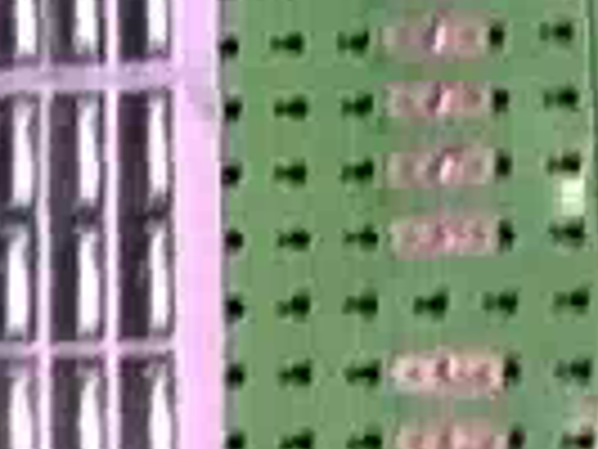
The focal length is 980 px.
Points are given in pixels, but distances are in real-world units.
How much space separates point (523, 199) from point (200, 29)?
0.264 metres

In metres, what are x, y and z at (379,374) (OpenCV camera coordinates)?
(0.058, 0.110, 0.718)

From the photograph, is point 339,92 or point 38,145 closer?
point 38,145

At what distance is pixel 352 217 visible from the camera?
0.725 metres

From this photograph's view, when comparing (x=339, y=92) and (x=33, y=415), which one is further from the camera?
(x=339, y=92)

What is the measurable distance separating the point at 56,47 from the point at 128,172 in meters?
0.092

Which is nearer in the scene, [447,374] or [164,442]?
[164,442]

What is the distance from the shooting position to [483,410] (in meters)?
0.706

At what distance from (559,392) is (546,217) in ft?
0.412

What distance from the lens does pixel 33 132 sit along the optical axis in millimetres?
585

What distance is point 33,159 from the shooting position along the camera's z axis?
0.583 meters

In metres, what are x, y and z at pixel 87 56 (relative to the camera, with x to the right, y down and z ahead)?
(-0.129, -0.103, 0.584)

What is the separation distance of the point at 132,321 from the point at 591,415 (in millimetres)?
339

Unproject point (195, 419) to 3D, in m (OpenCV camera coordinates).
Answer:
(-0.066, 0.123, 0.614)

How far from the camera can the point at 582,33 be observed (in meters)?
0.725

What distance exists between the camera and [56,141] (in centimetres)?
58.5

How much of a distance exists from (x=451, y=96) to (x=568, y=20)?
4.05 inches

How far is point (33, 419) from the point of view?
0.573 m

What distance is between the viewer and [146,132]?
22.83 inches

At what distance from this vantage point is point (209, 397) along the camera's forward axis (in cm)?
65.9
